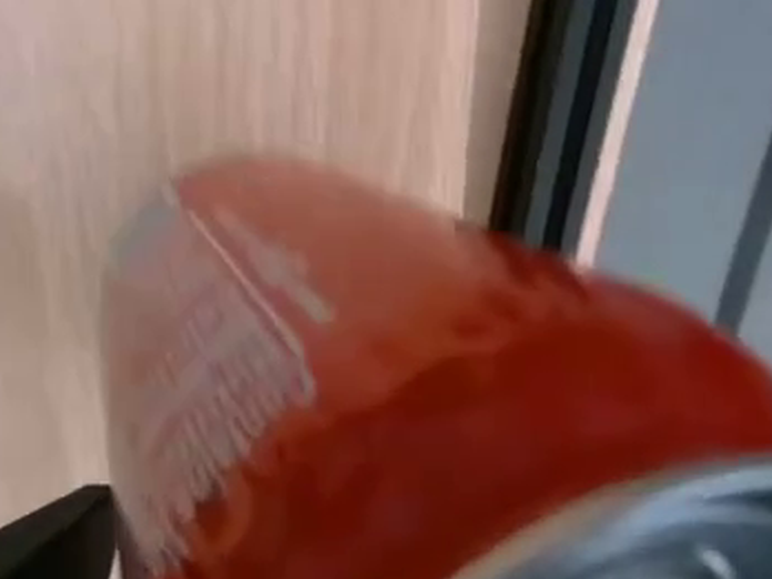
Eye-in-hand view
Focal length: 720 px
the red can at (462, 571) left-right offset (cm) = right 0.4
